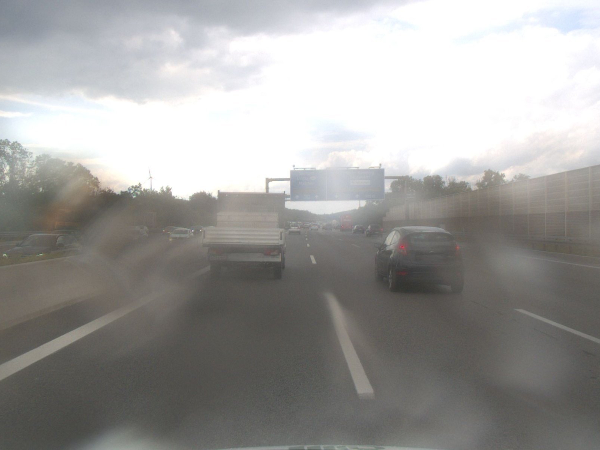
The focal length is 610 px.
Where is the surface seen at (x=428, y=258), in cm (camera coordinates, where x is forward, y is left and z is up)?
(1204, -255, -64)

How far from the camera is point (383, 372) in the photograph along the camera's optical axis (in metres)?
6.41

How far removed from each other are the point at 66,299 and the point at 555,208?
46710mm

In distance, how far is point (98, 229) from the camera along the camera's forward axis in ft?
216

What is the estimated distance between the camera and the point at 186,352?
728 centimetres

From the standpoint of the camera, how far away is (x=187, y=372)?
6197 millimetres

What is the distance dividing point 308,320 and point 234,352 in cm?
269

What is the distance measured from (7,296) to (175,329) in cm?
259

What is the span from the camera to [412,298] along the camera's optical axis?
39.5 feet

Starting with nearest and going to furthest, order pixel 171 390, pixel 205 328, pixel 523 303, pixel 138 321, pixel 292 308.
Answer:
pixel 171 390, pixel 205 328, pixel 138 321, pixel 292 308, pixel 523 303

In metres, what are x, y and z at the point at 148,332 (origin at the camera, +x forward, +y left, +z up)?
(8.51, 2.12, -1.44)

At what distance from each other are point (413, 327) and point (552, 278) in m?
10.6

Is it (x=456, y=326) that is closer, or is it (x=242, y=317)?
(x=456, y=326)

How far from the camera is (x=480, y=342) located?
26.3 feet

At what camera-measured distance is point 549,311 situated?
1097cm

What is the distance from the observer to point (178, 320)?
381 inches

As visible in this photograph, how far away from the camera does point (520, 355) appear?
7200 millimetres

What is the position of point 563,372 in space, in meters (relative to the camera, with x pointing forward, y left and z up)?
(6.48, -2.82, -1.51)

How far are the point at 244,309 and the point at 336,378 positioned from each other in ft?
16.4

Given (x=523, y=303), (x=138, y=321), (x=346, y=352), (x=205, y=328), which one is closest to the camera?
(x=346, y=352)

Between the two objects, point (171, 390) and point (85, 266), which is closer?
point (171, 390)

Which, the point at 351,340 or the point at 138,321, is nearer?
the point at 351,340

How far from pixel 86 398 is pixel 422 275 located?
26.0 ft
